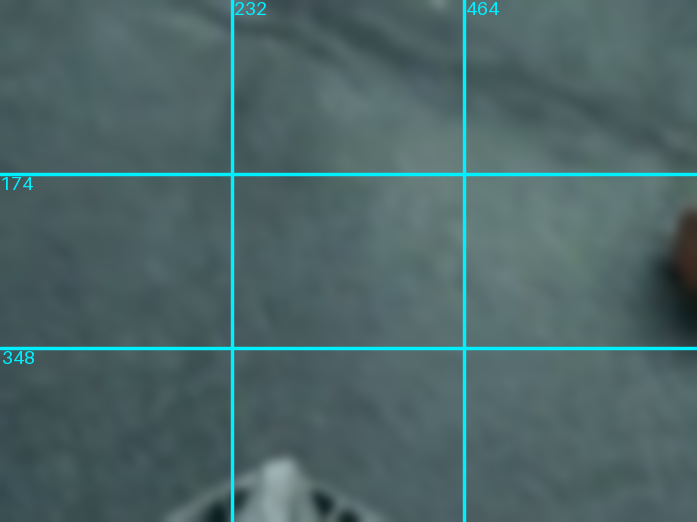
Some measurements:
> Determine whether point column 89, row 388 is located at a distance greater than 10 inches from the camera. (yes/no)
No
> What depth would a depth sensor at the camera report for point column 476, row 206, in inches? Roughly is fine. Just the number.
7
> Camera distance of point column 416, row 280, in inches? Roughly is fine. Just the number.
7
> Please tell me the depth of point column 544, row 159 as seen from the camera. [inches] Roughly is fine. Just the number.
7
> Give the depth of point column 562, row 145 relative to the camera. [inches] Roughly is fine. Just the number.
7
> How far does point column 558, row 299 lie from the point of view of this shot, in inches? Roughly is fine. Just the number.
7
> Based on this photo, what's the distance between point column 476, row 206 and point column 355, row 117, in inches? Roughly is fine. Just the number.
1
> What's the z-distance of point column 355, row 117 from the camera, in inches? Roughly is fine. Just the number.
7
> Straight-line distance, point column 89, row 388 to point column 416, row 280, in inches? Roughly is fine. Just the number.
2
